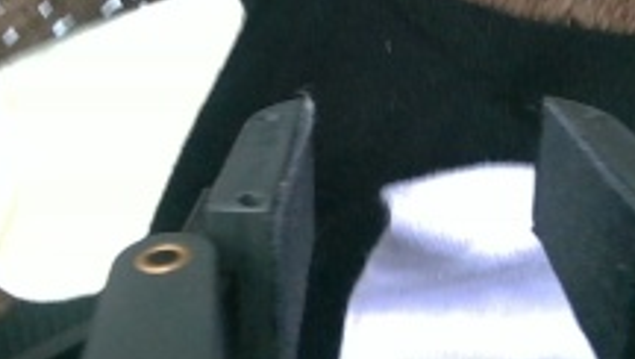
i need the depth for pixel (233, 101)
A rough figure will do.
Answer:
15 centimetres
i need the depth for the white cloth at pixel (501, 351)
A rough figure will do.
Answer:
14 centimetres
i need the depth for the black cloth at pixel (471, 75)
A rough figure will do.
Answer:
15 centimetres
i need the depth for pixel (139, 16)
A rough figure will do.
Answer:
18 centimetres
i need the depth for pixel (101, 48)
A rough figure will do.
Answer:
18 centimetres
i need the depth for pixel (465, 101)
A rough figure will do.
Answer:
15 centimetres
